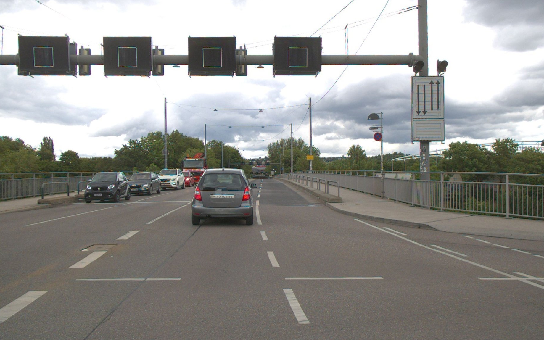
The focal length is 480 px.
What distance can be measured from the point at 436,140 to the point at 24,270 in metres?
15.0

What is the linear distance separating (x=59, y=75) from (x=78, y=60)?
1.12 meters

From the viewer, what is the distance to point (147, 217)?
16.1 meters

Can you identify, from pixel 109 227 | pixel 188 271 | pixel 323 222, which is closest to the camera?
pixel 188 271

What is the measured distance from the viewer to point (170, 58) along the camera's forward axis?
18.4 metres

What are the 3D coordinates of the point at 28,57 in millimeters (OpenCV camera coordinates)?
(-9110, -4011, 17897)

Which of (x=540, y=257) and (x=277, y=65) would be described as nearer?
(x=540, y=257)

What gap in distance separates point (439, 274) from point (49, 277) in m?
6.04

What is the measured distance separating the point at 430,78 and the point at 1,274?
15.7 m

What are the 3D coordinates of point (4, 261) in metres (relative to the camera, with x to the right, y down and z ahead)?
(-4.78, 1.56, 8.53)

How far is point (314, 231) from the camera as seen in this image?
1242 cm

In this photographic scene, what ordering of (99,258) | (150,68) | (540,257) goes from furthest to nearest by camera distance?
(150,68)
(540,257)
(99,258)

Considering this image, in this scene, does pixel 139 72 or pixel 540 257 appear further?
pixel 139 72

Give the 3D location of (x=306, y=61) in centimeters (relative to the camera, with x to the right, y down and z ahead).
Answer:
(130, -394, 1813)

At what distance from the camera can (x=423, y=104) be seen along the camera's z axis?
18355 millimetres

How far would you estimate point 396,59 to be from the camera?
18543 millimetres

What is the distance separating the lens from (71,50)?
1853 cm

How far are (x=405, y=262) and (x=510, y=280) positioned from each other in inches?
70.8

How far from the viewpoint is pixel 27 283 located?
277 inches

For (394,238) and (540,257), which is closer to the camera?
(540,257)

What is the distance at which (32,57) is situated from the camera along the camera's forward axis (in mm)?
17860

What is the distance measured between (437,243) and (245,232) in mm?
4683

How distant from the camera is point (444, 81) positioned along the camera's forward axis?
18.3 metres
